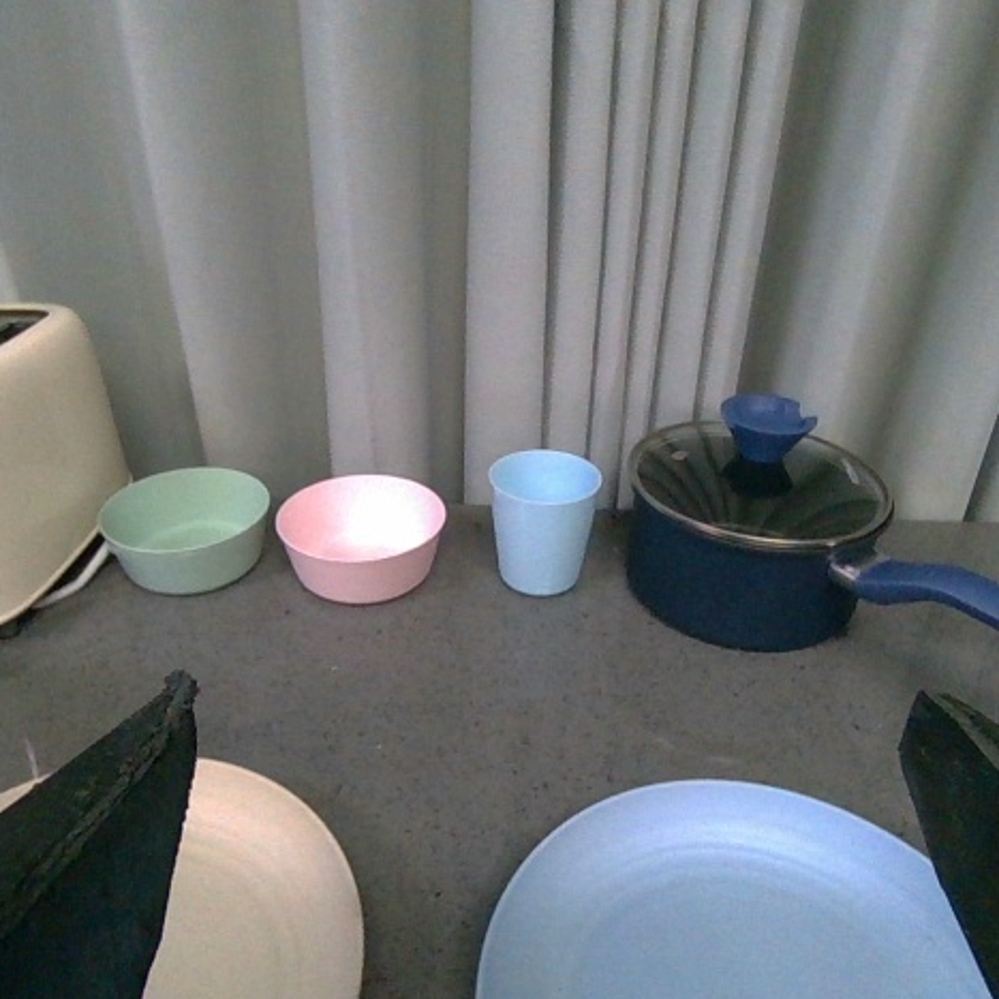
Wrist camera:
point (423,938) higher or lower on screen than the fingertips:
Lower
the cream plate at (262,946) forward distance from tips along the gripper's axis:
140 mm
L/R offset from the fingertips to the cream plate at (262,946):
Left by 96 mm
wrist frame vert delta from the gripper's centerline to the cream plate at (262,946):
Down by 257 mm
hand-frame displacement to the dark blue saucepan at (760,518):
Right by 164 mm, down by 185 mm, forward by 371 mm
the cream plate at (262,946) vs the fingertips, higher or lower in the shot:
Lower
